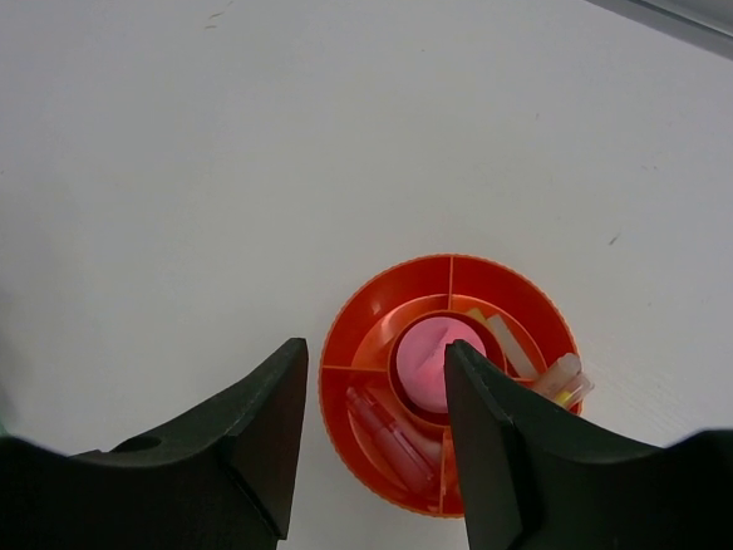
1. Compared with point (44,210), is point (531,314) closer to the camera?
yes
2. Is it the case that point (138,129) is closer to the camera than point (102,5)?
yes
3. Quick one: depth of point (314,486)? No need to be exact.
14 inches
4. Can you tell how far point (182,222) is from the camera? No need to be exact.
18 inches
